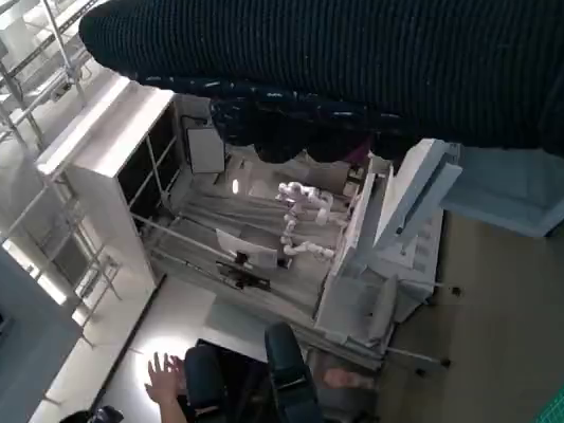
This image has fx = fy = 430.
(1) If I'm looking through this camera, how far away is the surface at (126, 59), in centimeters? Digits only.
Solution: 8.5
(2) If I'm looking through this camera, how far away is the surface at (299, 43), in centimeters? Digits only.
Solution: 7.1
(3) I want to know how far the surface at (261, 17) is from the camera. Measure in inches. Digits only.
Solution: 2.8
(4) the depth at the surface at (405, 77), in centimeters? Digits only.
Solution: 6.7
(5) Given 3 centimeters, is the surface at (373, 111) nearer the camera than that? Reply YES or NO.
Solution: NO.
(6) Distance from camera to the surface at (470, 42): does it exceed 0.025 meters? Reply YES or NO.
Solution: YES.
